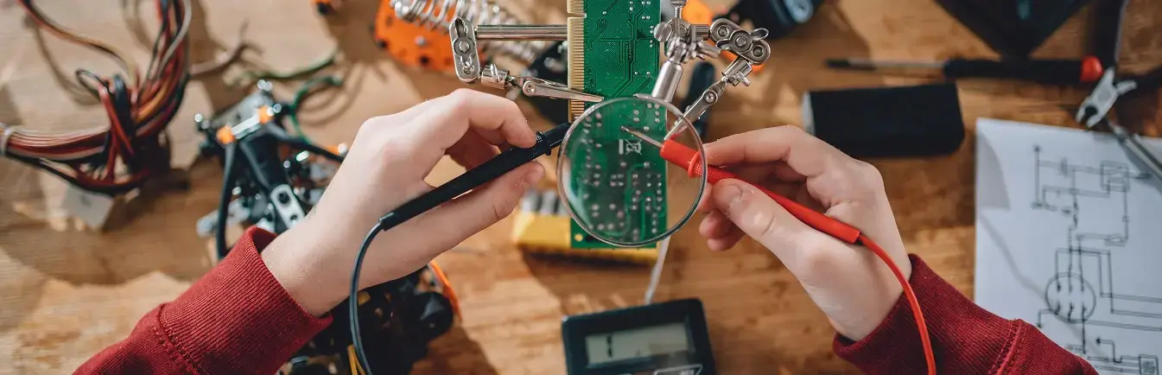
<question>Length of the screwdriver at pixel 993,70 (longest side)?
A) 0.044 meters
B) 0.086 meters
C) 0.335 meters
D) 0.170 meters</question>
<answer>D)</answer>
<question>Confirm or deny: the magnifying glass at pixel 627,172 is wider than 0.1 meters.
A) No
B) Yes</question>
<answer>A)</answer>
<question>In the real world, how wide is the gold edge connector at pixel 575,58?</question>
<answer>0.007 meters.</answer>
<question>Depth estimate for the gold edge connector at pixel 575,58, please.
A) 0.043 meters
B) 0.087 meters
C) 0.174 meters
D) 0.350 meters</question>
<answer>D)</answer>
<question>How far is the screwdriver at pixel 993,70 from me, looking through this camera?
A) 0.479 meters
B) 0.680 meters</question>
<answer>A)</answer>
